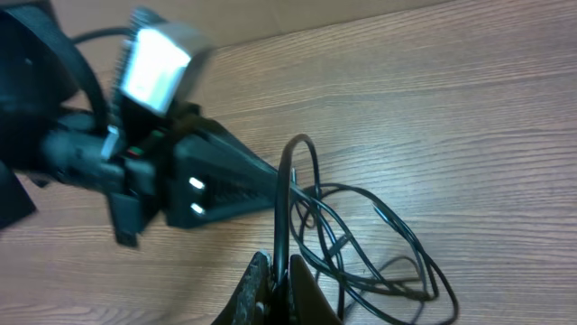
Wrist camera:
Relative to the spot at (96,102), how far back does the spot at (399,143) sit? I need it in mm.
302 millimeters
Guess how far the spot at (340,114) is from the lens. I need it in mm.
533 millimeters
i need the depth for the spot at (277,78)
I need it in mm.
587 millimeters
I'd like the distance from the camera to the spot at (571,139). I need it in mm.
425 millimeters
How far is the spot at (452,234) from me, looking through this camera? I need it in mm.
440 millimeters
Length of the straight line joining the spot at (571,139) and the spot at (277,78)? I need it in mm.
484 millimeters
At what distance from the camera does the spot at (457,274) appear? I need it in mm.
426 millimeters
